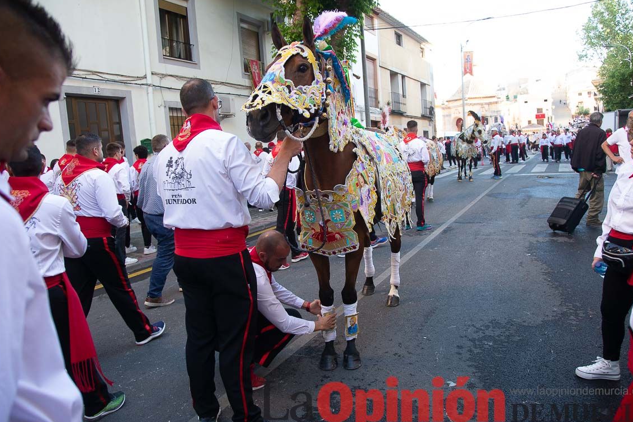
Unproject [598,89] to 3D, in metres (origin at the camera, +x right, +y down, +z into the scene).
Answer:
(21.44, -9.26, 33.18)

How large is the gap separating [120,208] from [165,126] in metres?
10.0

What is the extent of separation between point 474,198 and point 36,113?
42.0 feet

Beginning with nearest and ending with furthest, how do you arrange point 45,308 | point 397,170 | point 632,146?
point 45,308
point 632,146
point 397,170

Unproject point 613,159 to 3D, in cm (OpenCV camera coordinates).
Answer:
(421, -73, 620)

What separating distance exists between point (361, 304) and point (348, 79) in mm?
2537

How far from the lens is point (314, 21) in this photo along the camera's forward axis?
3577 mm

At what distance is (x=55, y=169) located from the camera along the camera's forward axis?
723 cm

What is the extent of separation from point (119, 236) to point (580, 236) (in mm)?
7293

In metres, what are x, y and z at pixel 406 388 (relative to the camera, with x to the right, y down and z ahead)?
(0.65, 1.27, 3.14)

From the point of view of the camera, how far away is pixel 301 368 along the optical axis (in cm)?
356

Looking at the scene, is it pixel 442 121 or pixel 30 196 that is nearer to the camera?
pixel 30 196

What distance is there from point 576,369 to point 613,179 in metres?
13.7

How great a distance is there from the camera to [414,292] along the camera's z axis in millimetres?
5193

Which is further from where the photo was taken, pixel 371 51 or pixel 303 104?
pixel 371 51

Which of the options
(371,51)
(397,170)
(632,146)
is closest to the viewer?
(632,146)

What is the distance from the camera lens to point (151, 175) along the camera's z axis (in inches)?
225

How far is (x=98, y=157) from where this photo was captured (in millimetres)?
4481

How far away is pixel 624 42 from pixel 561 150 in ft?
60.6

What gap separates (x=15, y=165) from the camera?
2831 mm

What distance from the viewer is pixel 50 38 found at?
0.97 m

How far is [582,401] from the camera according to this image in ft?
9.36

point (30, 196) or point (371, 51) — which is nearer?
point (30, 196)
